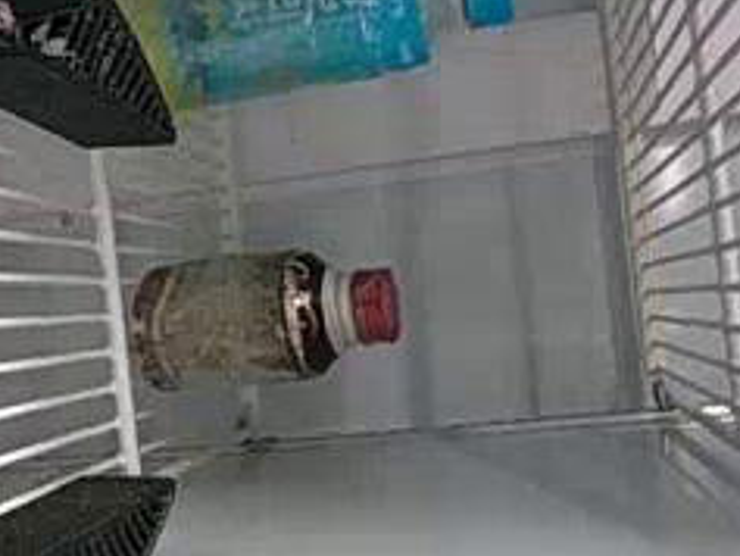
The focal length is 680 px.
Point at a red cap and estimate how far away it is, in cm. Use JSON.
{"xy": [376, 307], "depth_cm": 32.6}
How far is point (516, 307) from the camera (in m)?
0.483
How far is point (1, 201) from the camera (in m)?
0.518
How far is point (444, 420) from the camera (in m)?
0.493
